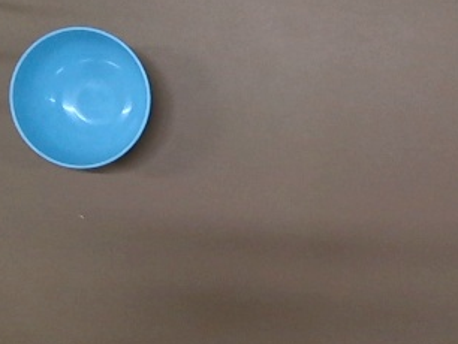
Would you need to add to the bowl @ (x=80, y=93)'s x-coordinate to reach the centre's x?
(A) no
(B) yes

B

Would the bowl @ (x=80, y=93) survive a crop that discards the right half of the image?
(A) no
(B) yes

B

